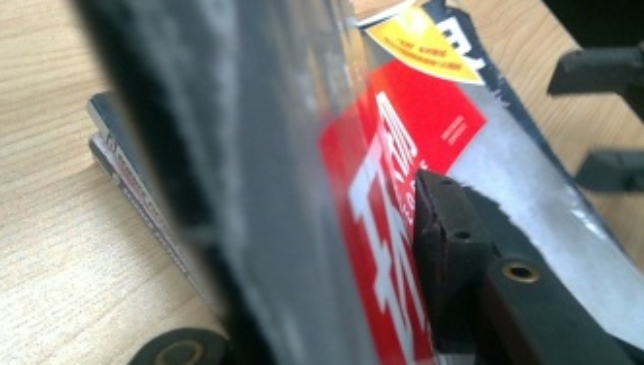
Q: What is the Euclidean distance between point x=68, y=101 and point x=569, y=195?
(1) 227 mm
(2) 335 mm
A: (1) 227 mm
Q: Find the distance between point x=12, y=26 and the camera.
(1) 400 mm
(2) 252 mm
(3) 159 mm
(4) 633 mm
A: (3) 159 mm
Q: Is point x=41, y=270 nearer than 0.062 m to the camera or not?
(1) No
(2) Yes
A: (1) No
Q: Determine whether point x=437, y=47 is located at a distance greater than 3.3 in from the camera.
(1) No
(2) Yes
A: (2) Yes
